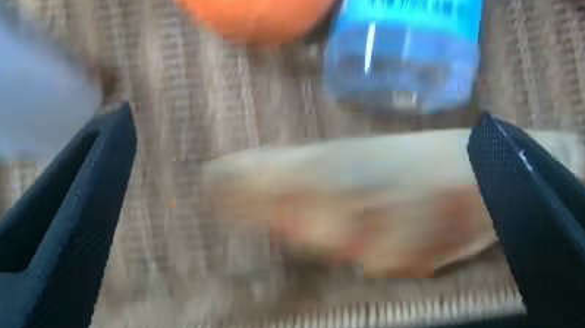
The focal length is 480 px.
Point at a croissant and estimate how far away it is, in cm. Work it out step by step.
Pixel: (411, 201)
Opposite edges: (343, 140), (355, 264)
Apparent size = √((355 - 343)² + (264 - 140)²) = 125 px
Physical size ≈ 5.5 cm
Distance = focal length · physical size / apparent size = 480 · 5.5 / 125 = 21.1 cm
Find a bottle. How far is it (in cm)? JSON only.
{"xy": [402, 49], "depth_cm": 18.0}
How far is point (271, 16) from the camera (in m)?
0.181
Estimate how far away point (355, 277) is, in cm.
22.3
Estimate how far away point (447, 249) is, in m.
0.204
